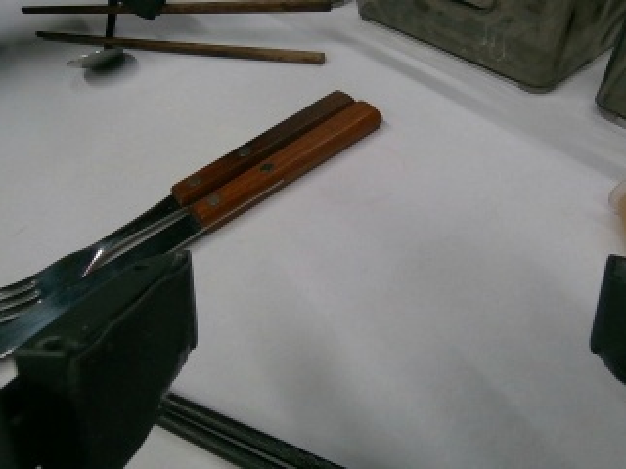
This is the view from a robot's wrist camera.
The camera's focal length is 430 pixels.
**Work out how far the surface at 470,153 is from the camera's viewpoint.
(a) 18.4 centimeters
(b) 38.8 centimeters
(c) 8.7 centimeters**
a

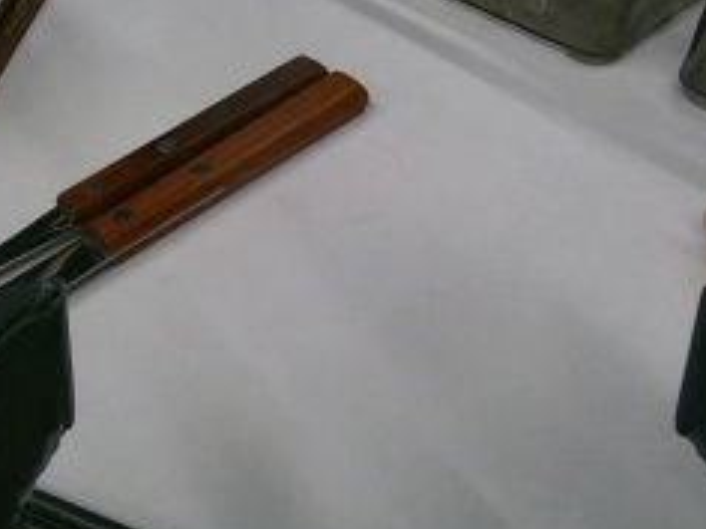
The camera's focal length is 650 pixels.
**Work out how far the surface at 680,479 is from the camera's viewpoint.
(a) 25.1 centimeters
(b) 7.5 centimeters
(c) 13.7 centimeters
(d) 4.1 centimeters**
c

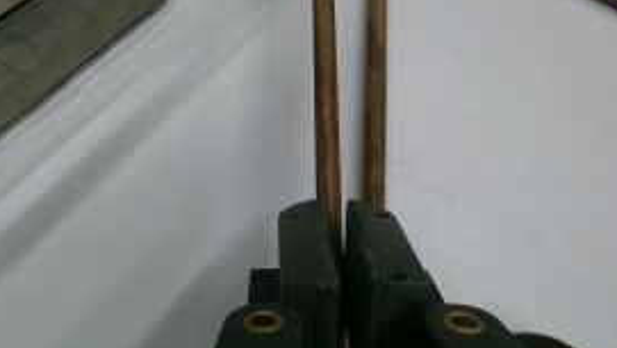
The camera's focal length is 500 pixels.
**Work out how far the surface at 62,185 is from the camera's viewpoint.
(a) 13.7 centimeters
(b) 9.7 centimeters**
a

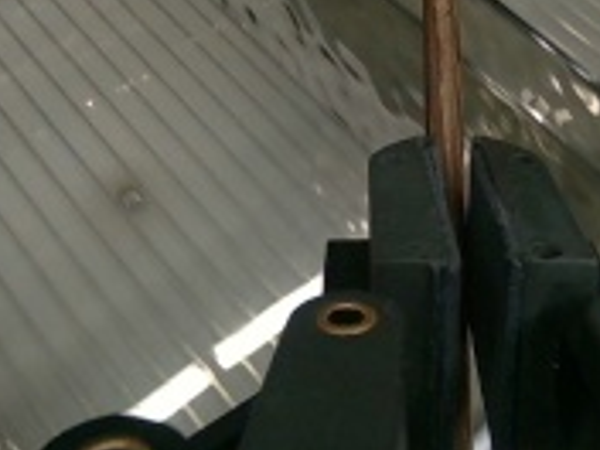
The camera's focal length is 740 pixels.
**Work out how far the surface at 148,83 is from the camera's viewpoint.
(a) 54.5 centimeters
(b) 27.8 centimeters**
b

